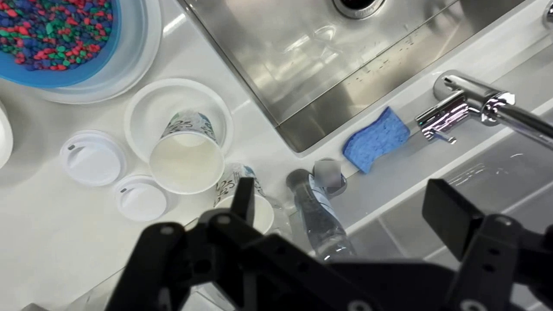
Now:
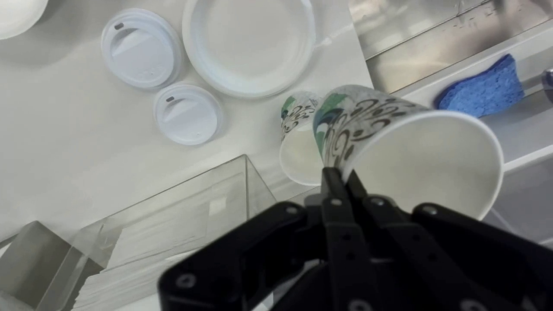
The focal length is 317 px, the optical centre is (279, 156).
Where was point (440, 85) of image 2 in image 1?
[342, 137]
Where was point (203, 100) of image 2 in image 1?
[150, 186]
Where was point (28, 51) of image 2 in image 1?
[5, 175]
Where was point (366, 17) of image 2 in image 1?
[285, 82]
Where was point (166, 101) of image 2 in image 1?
[121, 192]
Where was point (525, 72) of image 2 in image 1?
[407, 116]
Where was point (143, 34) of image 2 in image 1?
[90, 149]
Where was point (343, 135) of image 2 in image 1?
hidden
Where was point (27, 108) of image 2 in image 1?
[10, 216]
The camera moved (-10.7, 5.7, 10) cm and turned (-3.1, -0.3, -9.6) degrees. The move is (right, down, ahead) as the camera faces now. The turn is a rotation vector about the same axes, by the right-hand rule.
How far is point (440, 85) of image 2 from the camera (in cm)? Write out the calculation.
In image 1: (342, 137)
Lens distortion: small
Corrected for the turn = (342, 137) rotated by (3.1, 0.3, 9.6) degrees = (348, 131)
Disparity in x = 348 - 440 = -92 px
Pixels from centre = 348 - 279 = 69 px
Depth = (focal length × move right - pixels from centre × move ahead) / disparity = (317 × (-10.7) - 69 × 10) / (-92) = (-3391.9 - 690) / (-92) = -4081.9 / (-92) = 44.4 cm
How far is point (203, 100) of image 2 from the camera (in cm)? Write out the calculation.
In image 1: (150, 186)
Lens distortion: small
Corrected for the turn = (150, 186) rotated by (3.1, 0.3, 9.6) degrees = (150, 147)
Disparity in x = 150 - 203 = -53 px
Pixels from centre = 150 - 279 = -129 px
Depth = (focal length × move right - pixels from centre × move ahead) / disparity = (317 × (-10.7) - (-129) × 10) / (-53) = (-3391.9 - (-1290)) / (-53) = -2101.9 / (-53) = 39.7 cm
